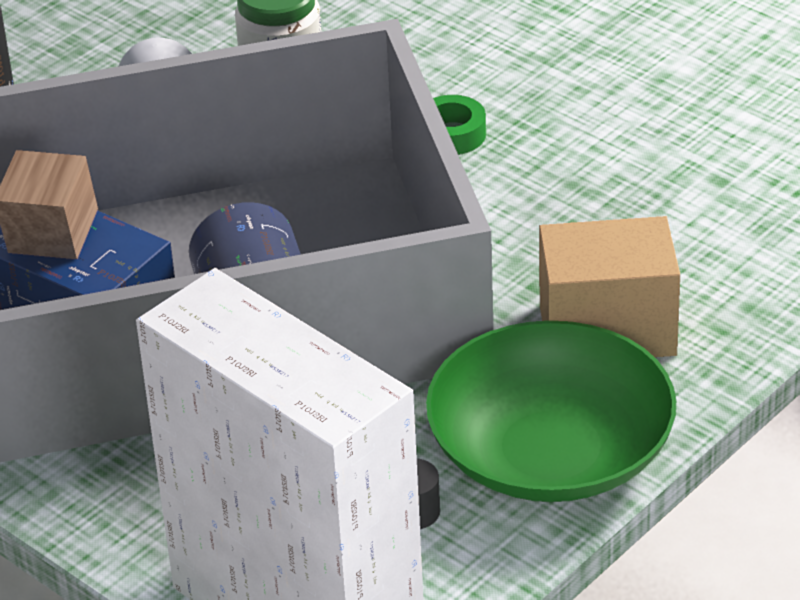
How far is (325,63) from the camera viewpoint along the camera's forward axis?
1.903 meters

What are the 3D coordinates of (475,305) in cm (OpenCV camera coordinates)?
(5.1, 0.4, 175.1)

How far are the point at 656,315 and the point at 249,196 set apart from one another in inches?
13.74

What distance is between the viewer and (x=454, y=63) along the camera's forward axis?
81.46 inches

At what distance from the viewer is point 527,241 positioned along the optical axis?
189.4 centimetres

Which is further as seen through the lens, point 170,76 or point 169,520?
point 170,76

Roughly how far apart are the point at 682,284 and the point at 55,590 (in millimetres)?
499

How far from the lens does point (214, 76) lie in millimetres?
1886

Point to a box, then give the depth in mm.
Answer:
[613, 279], 1743 mm

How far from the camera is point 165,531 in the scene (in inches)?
63.35

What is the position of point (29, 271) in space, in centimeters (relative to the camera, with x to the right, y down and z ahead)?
(-25.5, -2.0, 178.3)

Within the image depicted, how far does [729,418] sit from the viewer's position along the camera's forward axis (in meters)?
1.741

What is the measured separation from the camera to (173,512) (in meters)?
1.588

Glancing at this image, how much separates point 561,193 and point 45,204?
0.403 m

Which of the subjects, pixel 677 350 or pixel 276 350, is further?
pixel 677 350

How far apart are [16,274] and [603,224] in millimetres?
407

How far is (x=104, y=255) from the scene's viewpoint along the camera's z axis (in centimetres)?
179.2
